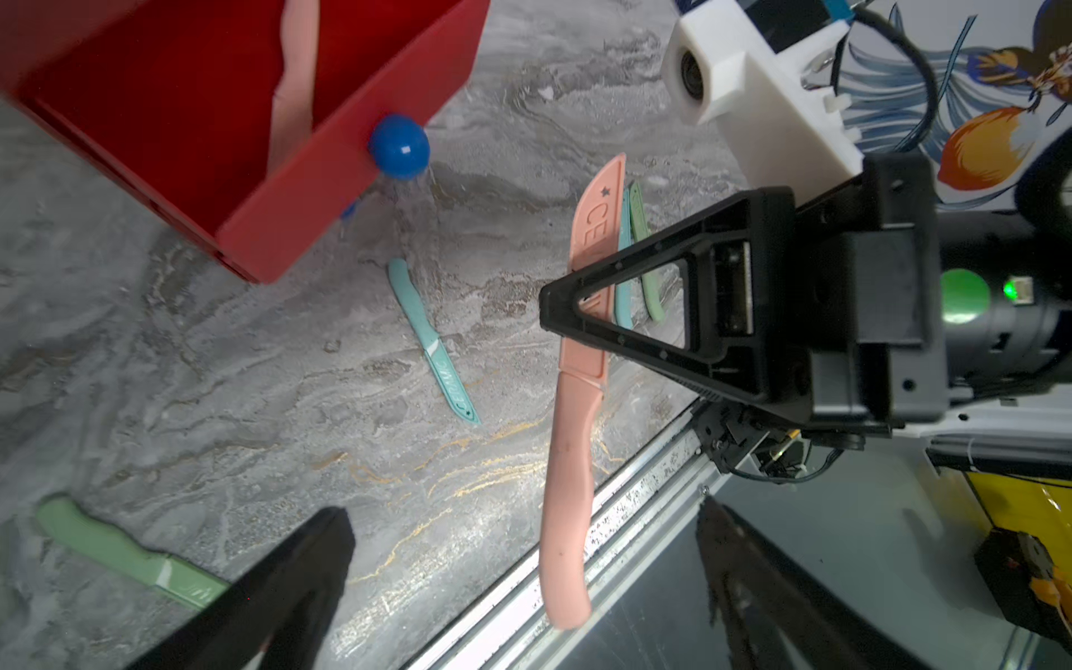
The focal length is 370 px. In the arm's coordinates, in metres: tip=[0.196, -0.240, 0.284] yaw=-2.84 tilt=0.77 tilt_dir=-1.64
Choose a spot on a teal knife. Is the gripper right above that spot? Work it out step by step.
Teal knife: pixel (403, 289)
Spot straight below the gripper: (430, 447)
Offset right in the picture ≈ -0.033 m
Offset up in the picture ≈ 0.138 m
Picture right, in the arm's axes = (cos(yaw), sin(yaw)) = (cos(-2.84), sin(-2.84)) = (-0.955, -0.297)
Picture up, in the arm's axes = (-sin(yaw), cos(yaw)) = (0.297, -0.955)
Move = offset right · picture right + offset up · picture up = -0.033 · (-0.955, -0.297) + 0.138 · (0.297, -0.955) = (0.073, -0.122) m
New position = tip + move = (0.196, -0.240) + (0.073, -0.122) = (0.269, -0.362) m
Distance to move = √(0.073² + (-0.122)²) = 0.142 m
Lined up (within 0.02 m)? 0.142 ≥ 0.02, so no
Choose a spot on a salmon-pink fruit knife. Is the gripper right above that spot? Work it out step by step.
Salmon-pink fruit knife: pixel (597, 219)
Spot straight below the gripper: (430, 447)
Offset right in the picture ≈ 0.047 m
Offset up in the picture ≈ 0.107 m
Picture right, in the arm's axes = (cos(yaw), sin(yaw)) = (cos(-2.84), sin(-2.84)) = (-0.955, -0.297)
Picture up, in the arm's axes = (-sin(yaw), cos(yaw)) = (0.297, -0.955)
Move = offset right · picture right + offset up · picture up = 0.047 · (-0.955, -0.297) + 0.107 · (0.297, -0.955) = (-0.013, -0.116) m
New position = tip + move = (0.196, -0.240) + (-0.013, -0.116) = (0.183, -0.356) m
Distance to move = √((-0.013)² + (-0.116)²) = 0.117 m
Lined up (within 0.02 m)? 0.117 ≥ 0.02, so no
